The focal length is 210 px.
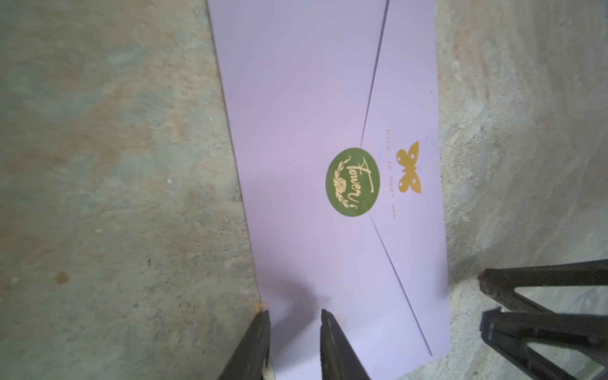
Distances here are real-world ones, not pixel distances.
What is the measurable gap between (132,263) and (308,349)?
0.08 metres

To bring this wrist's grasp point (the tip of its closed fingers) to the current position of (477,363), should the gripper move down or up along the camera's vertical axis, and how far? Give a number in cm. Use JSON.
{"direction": "down", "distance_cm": 5.7}

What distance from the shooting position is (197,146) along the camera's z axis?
0.08 meters

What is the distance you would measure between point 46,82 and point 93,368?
90mm

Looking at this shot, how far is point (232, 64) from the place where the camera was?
7.9cm

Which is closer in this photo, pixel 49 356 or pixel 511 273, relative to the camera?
pixel 49 356

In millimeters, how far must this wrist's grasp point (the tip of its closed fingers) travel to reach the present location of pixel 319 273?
21

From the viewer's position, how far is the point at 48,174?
66 mm

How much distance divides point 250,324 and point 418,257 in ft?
0.31

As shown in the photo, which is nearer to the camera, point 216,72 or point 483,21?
point 216,72

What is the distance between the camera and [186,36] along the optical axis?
0.07 meters

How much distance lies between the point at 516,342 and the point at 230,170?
0.16 meters

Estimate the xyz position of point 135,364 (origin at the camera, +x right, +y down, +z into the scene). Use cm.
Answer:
(-6.0, 5.8, 7.9)

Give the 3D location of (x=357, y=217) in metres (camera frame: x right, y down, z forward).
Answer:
(0.029, 0.009, 0.102)

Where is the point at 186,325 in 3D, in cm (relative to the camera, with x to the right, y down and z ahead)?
(-4.3, 4.7, 8.3)

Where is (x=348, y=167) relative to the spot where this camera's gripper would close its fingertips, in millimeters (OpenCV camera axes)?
(24, -64, 3)

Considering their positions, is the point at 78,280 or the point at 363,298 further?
the point at 363,298

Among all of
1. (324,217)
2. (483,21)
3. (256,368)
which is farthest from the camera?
(483,21)

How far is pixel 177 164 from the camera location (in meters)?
0.08

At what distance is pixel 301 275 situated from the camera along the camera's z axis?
9.6cm

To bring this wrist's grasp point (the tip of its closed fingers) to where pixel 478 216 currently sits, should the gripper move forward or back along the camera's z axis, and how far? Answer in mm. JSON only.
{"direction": "forward", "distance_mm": 37}

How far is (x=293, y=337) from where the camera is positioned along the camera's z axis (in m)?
0.10

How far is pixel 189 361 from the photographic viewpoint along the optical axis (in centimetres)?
8.5

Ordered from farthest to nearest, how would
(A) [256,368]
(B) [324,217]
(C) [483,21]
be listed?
(C) [483,21]
(B) [324,217]
(A) [256,368]

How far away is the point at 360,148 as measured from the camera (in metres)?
0.10

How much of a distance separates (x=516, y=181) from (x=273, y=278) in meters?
0.17

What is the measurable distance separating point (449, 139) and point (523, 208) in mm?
86
